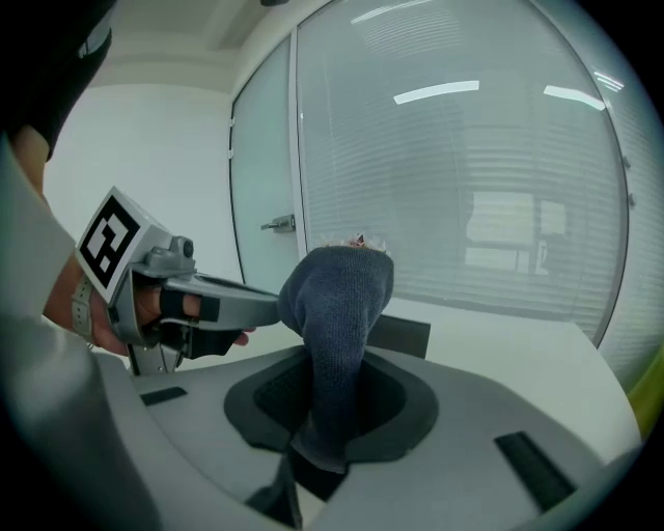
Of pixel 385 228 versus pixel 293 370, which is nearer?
pixel 293 370

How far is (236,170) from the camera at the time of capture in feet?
3.33

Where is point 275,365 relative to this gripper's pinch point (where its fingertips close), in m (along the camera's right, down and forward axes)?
(-0.024, 0.000, -0.035)

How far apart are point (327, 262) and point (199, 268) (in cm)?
142.2

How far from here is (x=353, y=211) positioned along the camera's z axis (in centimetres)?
49.4

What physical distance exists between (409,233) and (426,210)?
0.08 metres

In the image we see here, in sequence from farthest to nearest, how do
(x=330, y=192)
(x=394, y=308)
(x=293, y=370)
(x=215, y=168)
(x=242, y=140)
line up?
(x=215, y=168) → (x=242, y=140) → (x=330, y=192) → (x=394, y=308) → (x=293, y=370)

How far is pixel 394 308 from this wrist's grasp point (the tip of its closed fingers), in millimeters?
326

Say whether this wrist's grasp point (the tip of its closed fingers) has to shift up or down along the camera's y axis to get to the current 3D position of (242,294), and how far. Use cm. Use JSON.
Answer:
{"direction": "up", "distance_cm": 2.9}

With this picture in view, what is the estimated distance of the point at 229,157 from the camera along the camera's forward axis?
3.388 ft

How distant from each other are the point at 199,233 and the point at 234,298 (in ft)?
4.46

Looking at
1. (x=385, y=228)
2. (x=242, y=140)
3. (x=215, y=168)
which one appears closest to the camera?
(x=385, y=228)

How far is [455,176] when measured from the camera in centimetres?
28.8

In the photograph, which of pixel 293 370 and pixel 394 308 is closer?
pixel 293 370

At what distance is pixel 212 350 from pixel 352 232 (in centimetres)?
47.6

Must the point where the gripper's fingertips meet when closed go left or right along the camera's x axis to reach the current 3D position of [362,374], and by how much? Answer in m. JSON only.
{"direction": "right", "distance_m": 0.023}

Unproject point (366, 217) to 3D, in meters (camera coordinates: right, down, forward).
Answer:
(0.104, -0.151, 0.470)

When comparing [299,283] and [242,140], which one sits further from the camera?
[242,140]

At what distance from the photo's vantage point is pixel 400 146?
0.35 meters

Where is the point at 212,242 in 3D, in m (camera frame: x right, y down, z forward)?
(-0.998, -0.193, 1.093)

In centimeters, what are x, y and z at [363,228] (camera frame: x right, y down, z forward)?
(9.6, -11.8, 48.6)

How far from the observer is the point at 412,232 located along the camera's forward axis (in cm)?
39.4

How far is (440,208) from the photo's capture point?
1.095 feet

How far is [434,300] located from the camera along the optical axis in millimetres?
382

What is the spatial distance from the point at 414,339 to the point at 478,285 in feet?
1.05

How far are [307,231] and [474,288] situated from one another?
60.5cm

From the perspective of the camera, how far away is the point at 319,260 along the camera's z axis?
99 millimetres
